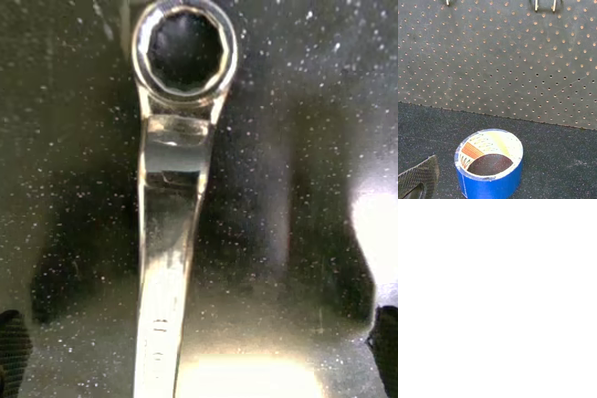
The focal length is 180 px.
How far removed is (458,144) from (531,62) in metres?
0.19

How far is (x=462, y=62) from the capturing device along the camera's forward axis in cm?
37.0

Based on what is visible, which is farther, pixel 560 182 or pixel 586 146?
pixel 586 146

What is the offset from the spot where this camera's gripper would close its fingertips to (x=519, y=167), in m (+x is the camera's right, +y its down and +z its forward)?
(0.014, 0.056, 0.132)

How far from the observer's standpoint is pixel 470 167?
0.922ft

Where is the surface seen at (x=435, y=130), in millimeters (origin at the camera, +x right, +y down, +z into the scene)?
(-116, 59, 363)

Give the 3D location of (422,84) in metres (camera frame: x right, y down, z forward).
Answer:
(-0.164, -0.032, 0.425)

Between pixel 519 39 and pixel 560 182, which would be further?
pixel 519 39

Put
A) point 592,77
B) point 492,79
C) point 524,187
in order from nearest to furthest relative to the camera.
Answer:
point 524,187 < point 592,77 < point 492,79

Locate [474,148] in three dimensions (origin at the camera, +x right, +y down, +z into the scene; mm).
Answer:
(-32, 71, 269)

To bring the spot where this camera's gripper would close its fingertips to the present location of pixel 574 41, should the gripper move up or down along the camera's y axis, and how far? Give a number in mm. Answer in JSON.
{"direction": "up", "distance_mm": 129}

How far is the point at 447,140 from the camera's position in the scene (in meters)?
0.34

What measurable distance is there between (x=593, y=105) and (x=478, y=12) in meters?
0.27

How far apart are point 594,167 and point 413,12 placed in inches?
16.32

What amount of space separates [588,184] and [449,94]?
319 millimetres

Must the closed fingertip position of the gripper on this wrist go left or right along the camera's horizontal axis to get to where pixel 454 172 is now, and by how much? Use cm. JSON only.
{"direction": "left", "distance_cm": 7.7}

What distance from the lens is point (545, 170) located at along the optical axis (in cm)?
26.9

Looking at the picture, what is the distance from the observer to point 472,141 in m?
0.26

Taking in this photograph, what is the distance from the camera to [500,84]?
367mm

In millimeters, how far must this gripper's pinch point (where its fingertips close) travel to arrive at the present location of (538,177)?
186

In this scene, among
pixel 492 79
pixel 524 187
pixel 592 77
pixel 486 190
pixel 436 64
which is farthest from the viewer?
pixel 436 64

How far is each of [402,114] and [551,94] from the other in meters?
0.31

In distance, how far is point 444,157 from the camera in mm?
302

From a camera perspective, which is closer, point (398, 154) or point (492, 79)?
point (398, 154)

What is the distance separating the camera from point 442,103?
1.409 feet

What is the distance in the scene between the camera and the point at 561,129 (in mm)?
351

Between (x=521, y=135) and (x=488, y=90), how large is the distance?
0.11 meters
